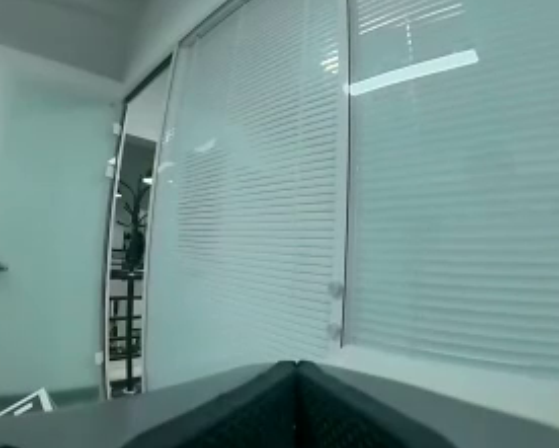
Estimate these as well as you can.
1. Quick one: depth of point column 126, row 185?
2119 millimetres.
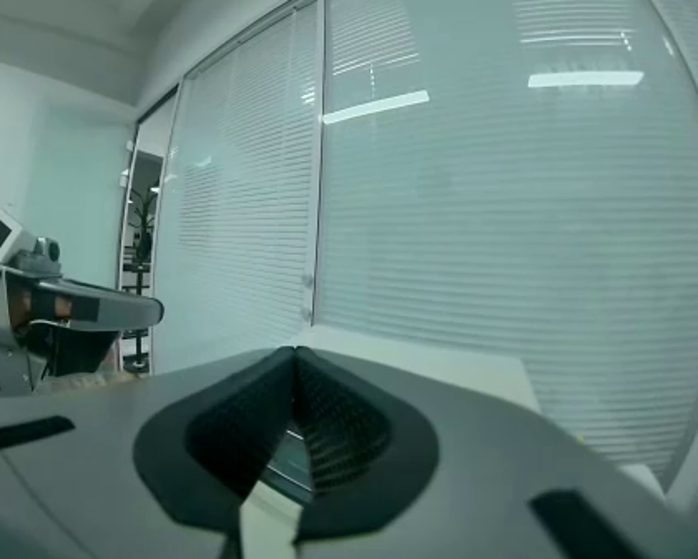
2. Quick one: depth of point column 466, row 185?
521 millimetres.
